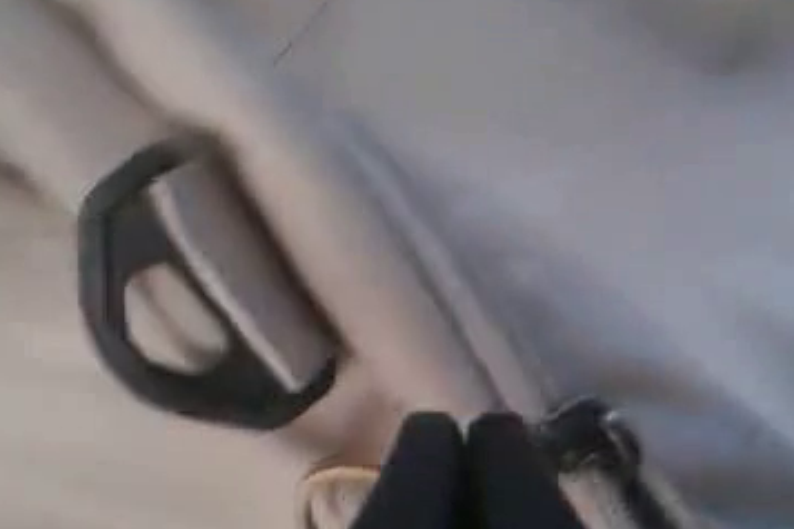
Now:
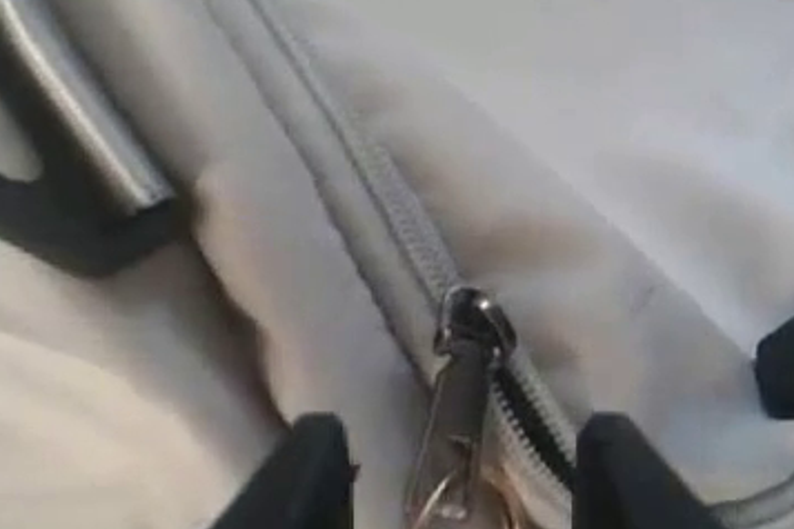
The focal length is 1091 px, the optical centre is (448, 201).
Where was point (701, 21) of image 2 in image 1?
[791, 153]
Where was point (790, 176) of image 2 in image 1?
out of view
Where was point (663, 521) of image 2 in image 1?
on the gripper
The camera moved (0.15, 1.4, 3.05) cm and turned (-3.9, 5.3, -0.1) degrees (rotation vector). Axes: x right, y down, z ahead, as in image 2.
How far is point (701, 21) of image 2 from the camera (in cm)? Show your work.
Same point in image 1: (791, 153)
Lens distortion: small
With the camera's turn undone = (791, 153) rotated by (3.9, -5.3, 0.1) degrees = (685, 81)
Shift in y = 81 − 21 = 60 px
Pixels from centre = 81 − 201 = -120 px
Depth = (focal length × move down − pixels from centre × move ahead) / shift = (1091 × 1.4 − (-120) × 3.05) / 60 = (1527.4 − (-366)) / 60 = 1893.4 / 60 = 31.6 cm
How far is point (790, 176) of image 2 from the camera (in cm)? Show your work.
Same point in image 1: out of view, so can't triangulate
Depth by eye ≈ 26.3 cm
